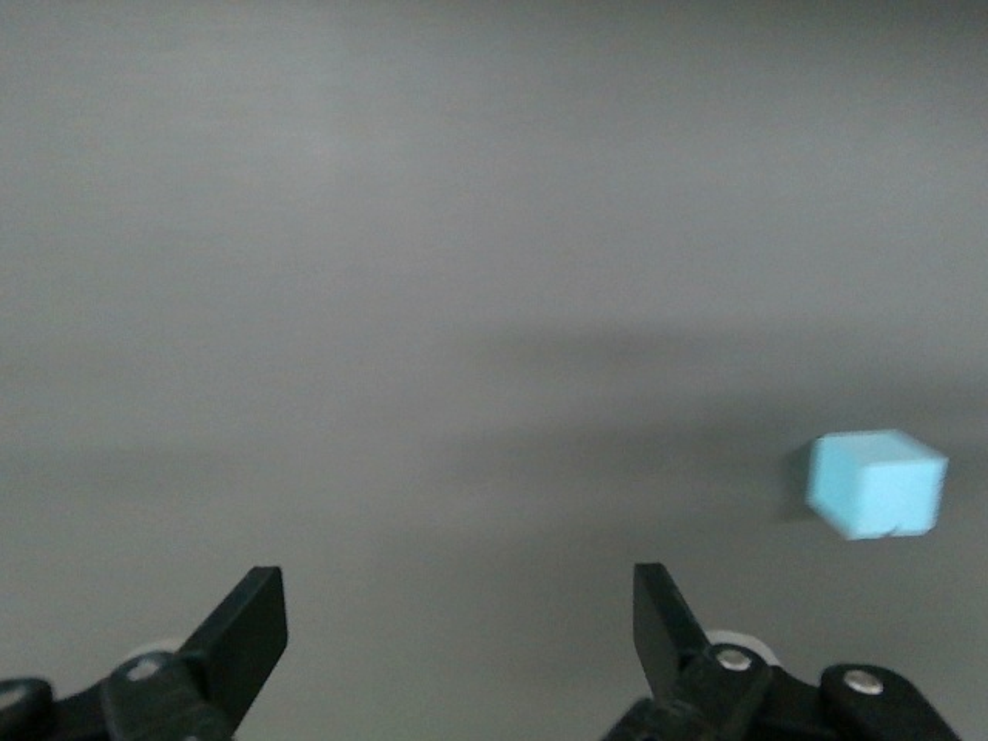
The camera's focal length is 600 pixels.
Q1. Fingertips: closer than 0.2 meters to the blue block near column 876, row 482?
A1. No

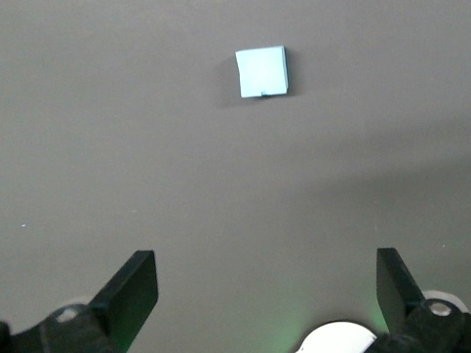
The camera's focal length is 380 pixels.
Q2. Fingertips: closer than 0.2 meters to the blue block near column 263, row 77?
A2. No

